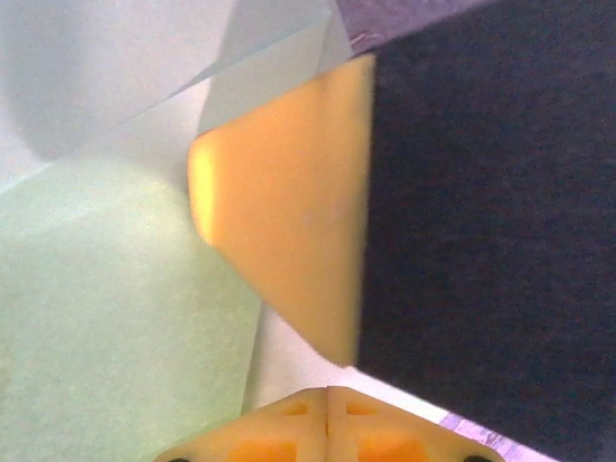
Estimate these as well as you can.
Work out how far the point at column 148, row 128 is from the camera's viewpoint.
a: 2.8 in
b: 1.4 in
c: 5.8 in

a

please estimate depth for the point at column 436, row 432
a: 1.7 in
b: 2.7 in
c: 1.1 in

b

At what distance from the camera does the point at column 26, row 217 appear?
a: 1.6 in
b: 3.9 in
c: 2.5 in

c

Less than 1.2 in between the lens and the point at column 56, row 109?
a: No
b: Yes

a

